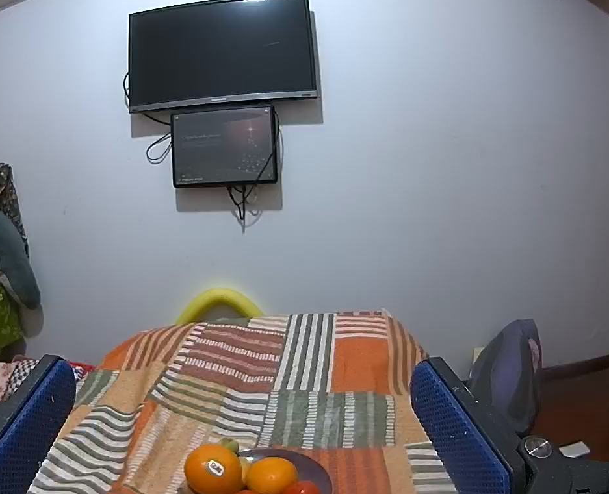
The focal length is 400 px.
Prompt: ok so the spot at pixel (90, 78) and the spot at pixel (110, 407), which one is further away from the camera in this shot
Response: The spot at pixel (90, 78).

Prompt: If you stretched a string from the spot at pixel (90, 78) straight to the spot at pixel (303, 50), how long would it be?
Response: 2.9 ft.

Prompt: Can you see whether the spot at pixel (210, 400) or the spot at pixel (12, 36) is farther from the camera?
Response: The spot at pixel (12, 36).

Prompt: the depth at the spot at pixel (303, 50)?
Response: 4.4 ft.

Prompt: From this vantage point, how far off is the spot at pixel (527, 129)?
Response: 4.8 ft.

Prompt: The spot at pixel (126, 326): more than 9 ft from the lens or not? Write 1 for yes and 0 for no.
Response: 0

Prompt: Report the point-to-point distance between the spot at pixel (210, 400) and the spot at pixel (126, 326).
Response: 3.6 ft.

